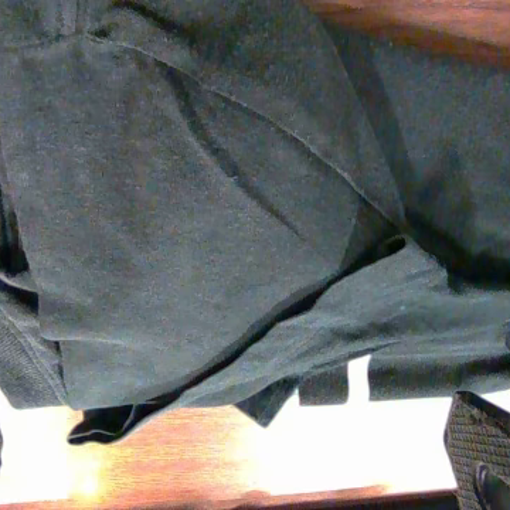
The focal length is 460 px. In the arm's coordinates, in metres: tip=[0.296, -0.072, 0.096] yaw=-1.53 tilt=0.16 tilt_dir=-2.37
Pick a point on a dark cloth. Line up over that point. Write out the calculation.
Dark cloth: pixel (258, 197)
Going straight down, the gripper lands at: (202, 244)
Gap right in the picture: about 0.019 m
Gap up in the picture: about 0.015 m
Picture right, in the arm's axes = (cos(yaw), sin(yaw)) = (cos(-1.53), sin(-1.53)) = (0.041, -0.999)
Picture up, in the arm's axes = (-sin(yaw), cos(yaw)) = (0.999, 0.041)
Move = gap right * picture right + gap up * picture up = 0.019 * (0.041, -0.999) + 0.015 * (0.999, 0.041) = (0.016, -0.018) m
New position = tip + move = (0.296, -0.072) + (0.016, -0.018) = (0.312, -0.090) m
Distance to move = sqrt(0.016^2 + (-0.018)^2) = 0.024 m
Lined up to begin with (within 0.02 m)? 0.024 >= 0.02, so no
